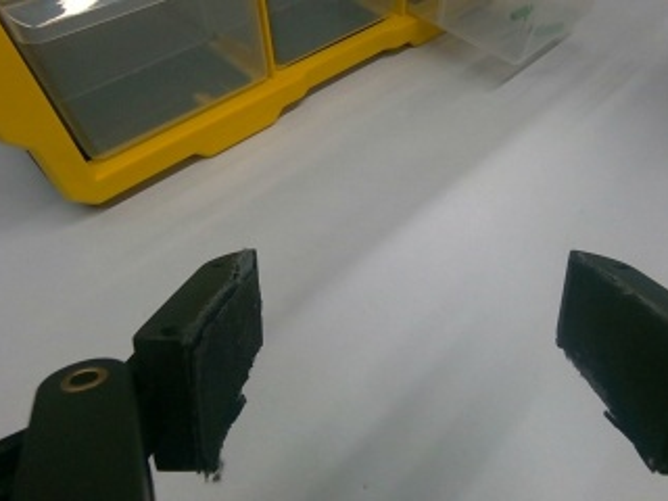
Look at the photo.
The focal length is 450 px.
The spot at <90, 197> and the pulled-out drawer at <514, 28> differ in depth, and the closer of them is the spot at <90, 197>.
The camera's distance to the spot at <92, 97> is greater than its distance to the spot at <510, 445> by 48 mm.
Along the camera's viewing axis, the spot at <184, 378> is 69 mm out.
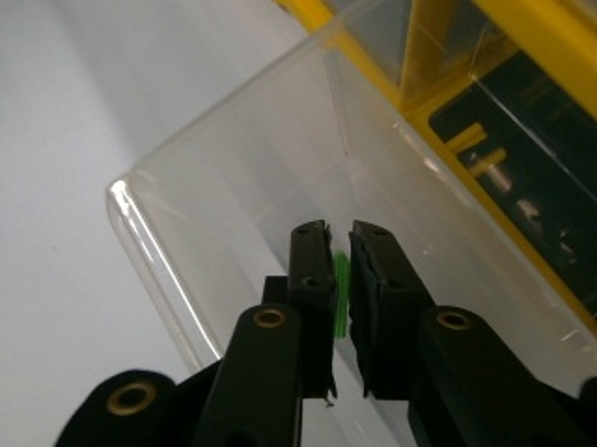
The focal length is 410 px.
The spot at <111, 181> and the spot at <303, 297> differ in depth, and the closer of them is the spot at <303, 297>.
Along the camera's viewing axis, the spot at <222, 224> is 211 mm out.
